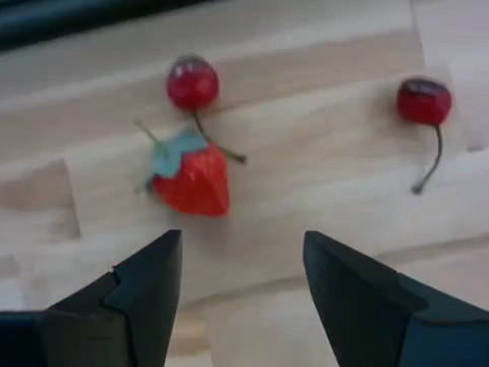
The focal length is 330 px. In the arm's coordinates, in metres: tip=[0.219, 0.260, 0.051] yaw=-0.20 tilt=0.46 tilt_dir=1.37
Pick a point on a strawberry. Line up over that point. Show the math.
Strawberry: at (194, 182)
Where the gripper would land: (235, 238)
Gap right in the image ~ -0.017 m
Gap up in the image ~ 0.023 m
Image right, in the arm's axes = (cos(yaw), sin(yaw)) = (cos(-0.20), sin(-0.20)) = (0.980, -0.199)
Image up, in the arm's axes = (-sin(yaw), cos(yaw)) = (0.199, 0.980)
Move = gap right * image right + gap up * image up = -0.017 * (0.980, -0.199) + 0.023 * (0.199, 0.980) = (-0.012, 0.026) m
New position = tip + move = (0.219, 0.260) + (-0.012, 0.026) = (0.207, 0.286) m
Distance to move = sqrt((-0.012)**2 + 0.026**2) = 0.029 m
Lined up already (within 0.02 m)? 0.029 >= 0.02, so no
